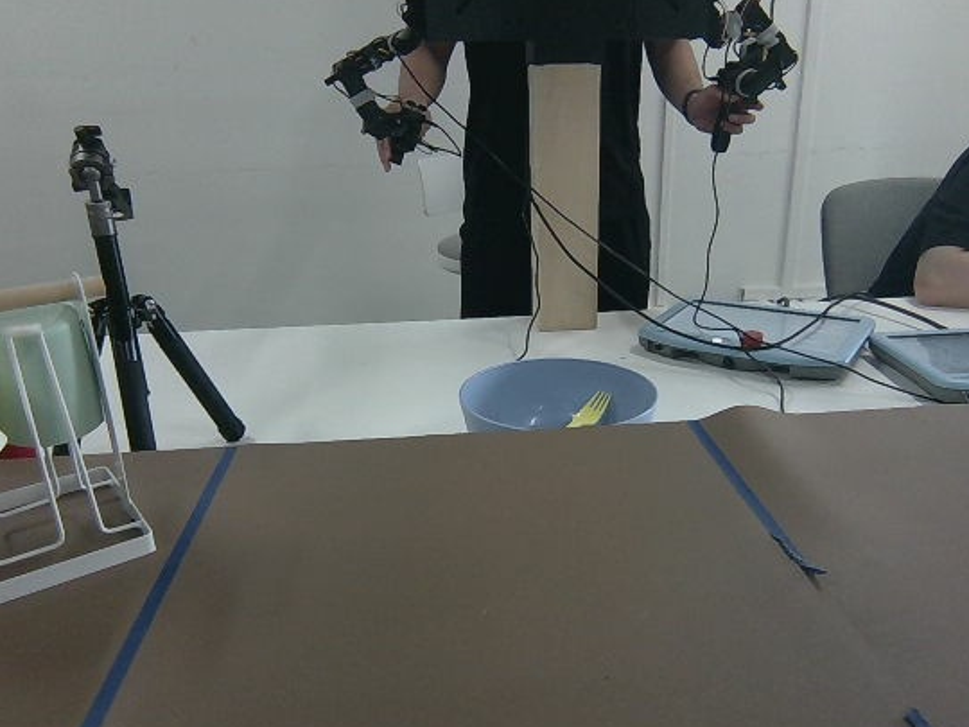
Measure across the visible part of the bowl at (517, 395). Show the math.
True size ~ 19.4 cm
Opposite edges: (460, 397), (655, 390)
Apparent size = sqrt((655 - 460)**2 + (397 - 390)**2) = 195 px
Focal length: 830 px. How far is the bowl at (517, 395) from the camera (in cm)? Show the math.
Depth = focal length * true size / apparent size = 830 * 19.4 / 195 = 82.6 cm
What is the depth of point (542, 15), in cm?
115.0
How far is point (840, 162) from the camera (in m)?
2.627
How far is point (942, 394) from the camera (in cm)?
101.0
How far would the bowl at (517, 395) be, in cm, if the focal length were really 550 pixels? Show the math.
Depth = focal length * true size / apparent size = 550 * 19.4 / 195 = 54.7 cm
